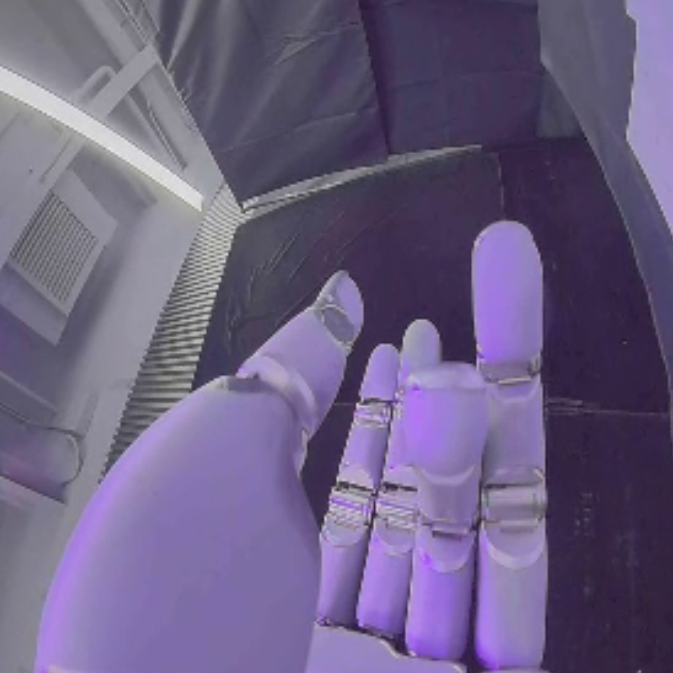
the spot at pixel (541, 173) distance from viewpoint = 91.5 centimetres
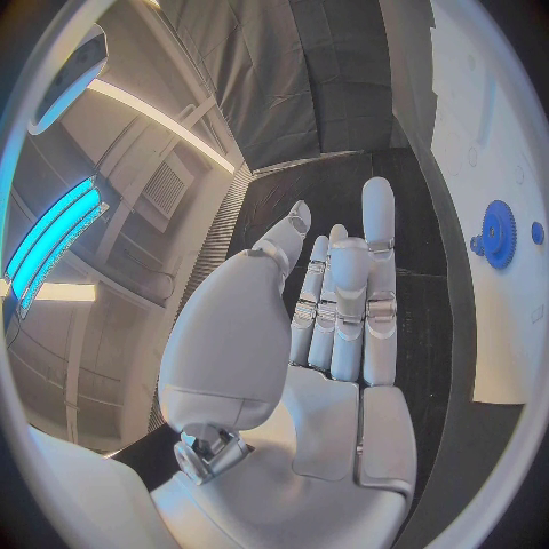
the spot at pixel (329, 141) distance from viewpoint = 93.1 centimetres
